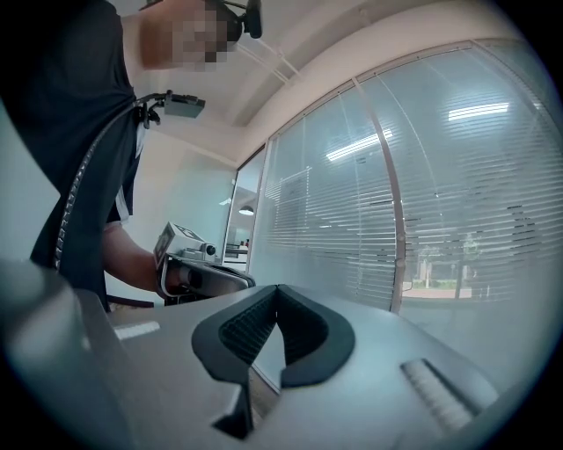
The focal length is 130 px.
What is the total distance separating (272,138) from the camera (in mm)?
1519

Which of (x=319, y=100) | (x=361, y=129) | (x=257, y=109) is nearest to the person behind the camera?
(x=361, y=129)

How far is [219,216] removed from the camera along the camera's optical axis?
2056mm

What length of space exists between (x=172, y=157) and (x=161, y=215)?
97.2 cm

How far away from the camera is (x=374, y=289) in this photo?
1.522 feet

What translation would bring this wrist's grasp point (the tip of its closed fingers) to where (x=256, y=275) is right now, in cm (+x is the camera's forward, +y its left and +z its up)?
(102.6, 20.4, -43.9)

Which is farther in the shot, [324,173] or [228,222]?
[228,222]

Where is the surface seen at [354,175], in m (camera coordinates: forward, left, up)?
(0.652, -0.415, 0.253)

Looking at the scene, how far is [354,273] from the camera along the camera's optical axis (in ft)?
1.81

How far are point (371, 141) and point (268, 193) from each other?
95.0 centimetres

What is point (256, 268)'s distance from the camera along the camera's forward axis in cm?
116.1

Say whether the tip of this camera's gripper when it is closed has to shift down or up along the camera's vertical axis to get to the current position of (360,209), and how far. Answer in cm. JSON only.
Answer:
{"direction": "up", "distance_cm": 11.1}

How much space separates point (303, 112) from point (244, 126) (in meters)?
2.10

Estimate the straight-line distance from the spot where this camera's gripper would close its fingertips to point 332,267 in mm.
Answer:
646

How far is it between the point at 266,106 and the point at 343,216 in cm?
260.3

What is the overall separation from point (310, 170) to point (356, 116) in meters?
0.51

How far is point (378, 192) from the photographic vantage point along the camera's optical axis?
0.54 m

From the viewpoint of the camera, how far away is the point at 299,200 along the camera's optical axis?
95.0 cm

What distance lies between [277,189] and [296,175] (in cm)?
23.8

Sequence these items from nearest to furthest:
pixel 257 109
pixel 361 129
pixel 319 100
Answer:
pixel 361 129, pixel 319 100, pixel 257 109

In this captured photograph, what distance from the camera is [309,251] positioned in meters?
0.79

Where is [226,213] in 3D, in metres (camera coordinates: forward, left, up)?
(2.123, 0.892, 0.133)

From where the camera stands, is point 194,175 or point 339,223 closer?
point 339,223

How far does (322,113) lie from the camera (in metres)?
0.93

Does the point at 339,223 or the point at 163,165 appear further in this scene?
the point at 163,165

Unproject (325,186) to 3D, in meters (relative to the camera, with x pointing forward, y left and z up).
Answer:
(0.796, -0.291, 0.217)

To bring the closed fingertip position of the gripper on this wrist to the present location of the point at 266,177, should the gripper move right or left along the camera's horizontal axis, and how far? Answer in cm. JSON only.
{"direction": "left", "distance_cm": 14.3}
